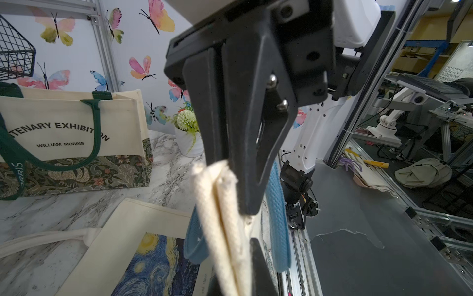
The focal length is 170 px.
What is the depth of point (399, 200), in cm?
65.6
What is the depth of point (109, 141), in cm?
41.9
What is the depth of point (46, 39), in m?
0.484
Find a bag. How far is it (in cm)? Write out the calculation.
Location: (87, 149)
Edge pixels: (76, 92), (76, 191)
Size in the image = 191 - 92 = 99 px
True size: about 24.8 cm
Distance from the camera = focal length * true size / size in the image = 170 * 24.8 / 99 = 42.6 cm
